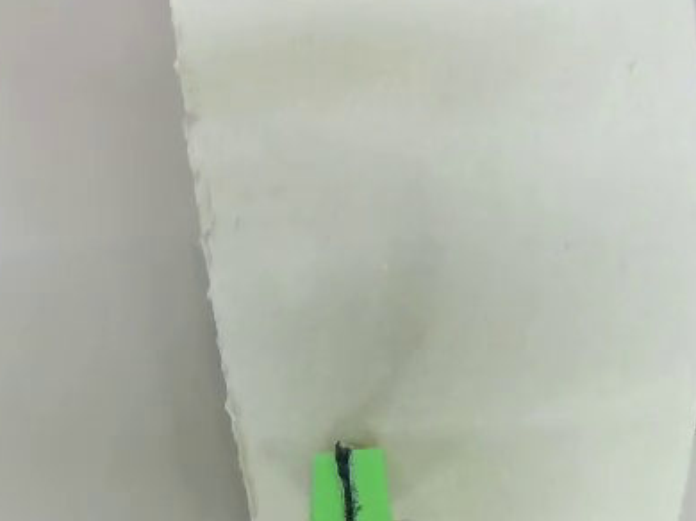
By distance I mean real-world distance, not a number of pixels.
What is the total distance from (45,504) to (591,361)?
0.296 metres

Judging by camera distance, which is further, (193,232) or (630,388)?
(193,232)

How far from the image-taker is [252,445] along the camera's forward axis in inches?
5.74

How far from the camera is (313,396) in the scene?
0.468 ft

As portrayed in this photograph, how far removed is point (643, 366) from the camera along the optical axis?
137mm

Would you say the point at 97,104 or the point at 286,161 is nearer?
the point at 286,161

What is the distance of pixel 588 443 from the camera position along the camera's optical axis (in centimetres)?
14.2

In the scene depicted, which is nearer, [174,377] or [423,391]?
[423,391]

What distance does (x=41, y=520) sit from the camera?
30.9 centimetres

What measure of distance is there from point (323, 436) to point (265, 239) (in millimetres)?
47

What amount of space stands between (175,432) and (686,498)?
247 mm

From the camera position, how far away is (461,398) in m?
0.141

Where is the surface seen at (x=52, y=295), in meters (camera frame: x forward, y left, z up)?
(0.275, 0.135, -0.015)

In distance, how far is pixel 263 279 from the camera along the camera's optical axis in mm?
137

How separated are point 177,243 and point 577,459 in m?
0.183

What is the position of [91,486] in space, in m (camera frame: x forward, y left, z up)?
(0.299, 0.130, -0.115)

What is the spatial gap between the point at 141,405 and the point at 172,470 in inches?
1.41

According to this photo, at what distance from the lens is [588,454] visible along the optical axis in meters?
0.143

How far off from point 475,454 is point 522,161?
0.067 meters

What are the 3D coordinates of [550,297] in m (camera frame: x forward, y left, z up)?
(0.135, -0.044, -0.007)

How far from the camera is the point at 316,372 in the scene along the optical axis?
0.141m
